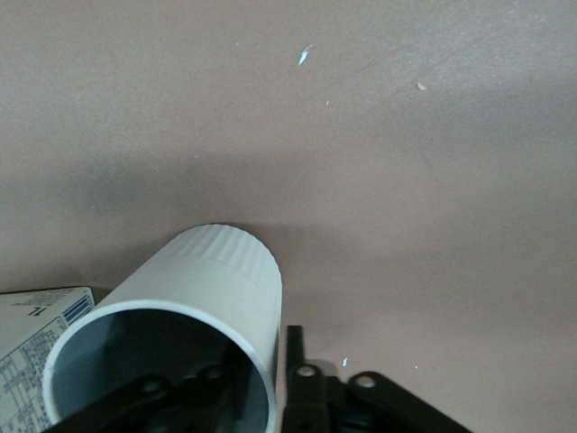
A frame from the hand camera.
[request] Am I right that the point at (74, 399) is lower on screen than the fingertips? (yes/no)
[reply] yes
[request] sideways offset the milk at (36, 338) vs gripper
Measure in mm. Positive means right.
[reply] -117
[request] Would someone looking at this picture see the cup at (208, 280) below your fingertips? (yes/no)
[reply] no
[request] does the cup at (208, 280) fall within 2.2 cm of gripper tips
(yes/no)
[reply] no
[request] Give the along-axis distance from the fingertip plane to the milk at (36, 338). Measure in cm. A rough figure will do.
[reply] 1
